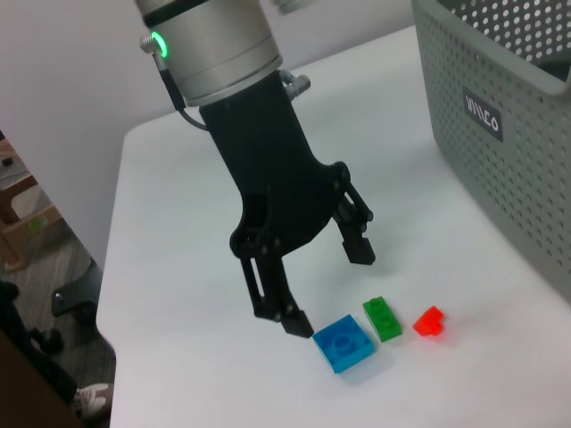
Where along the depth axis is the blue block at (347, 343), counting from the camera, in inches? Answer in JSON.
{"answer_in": 14.4}
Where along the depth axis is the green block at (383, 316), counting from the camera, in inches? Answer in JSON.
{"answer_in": 14.7}
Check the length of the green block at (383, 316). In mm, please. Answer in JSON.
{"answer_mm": 31}
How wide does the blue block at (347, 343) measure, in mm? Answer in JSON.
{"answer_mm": 31}
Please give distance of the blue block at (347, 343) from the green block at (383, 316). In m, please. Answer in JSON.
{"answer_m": 0.031}
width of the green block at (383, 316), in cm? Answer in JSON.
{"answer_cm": 1.8}
